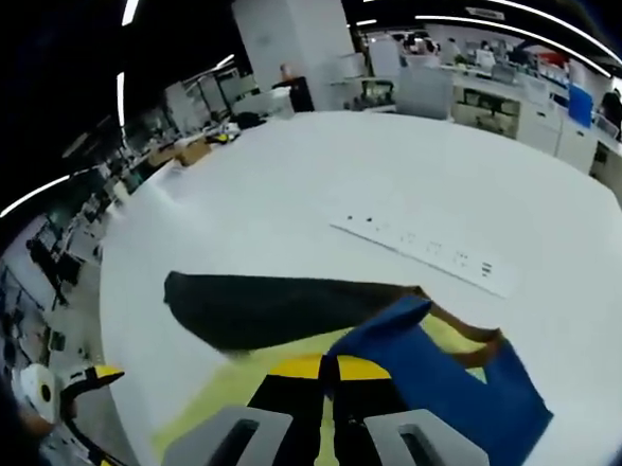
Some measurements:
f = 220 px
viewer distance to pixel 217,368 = 242 mm.
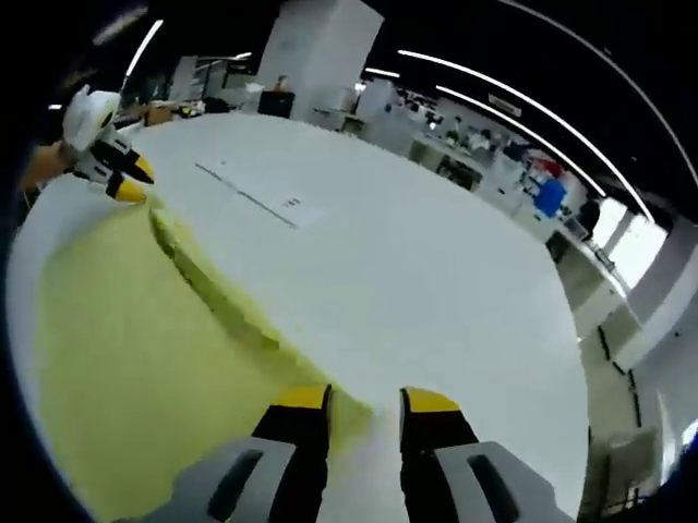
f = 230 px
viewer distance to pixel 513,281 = 312 mm.
